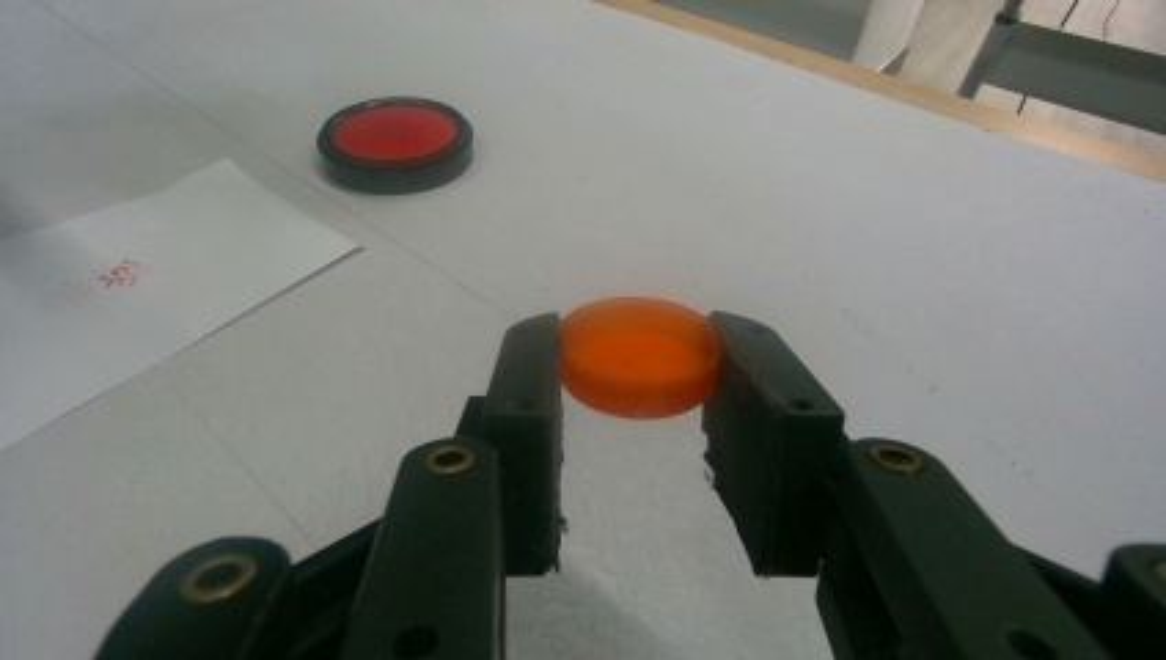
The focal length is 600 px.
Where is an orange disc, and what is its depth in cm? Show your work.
Pixel: (642, 345)
Opposite edges: (562, 357), (719, 357)
Span in pixels = 719 - 562 = 157 px
Real span ~ 2.1 cm
Distance from the camera = focal length * real span / span in pixels = 600 * 2.1 / 157 = 8.0 cm
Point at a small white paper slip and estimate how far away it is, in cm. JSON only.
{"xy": [130, 279], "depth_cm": 21.1}
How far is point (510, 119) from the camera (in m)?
0.314
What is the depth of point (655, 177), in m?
0.281
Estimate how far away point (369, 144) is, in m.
0.264
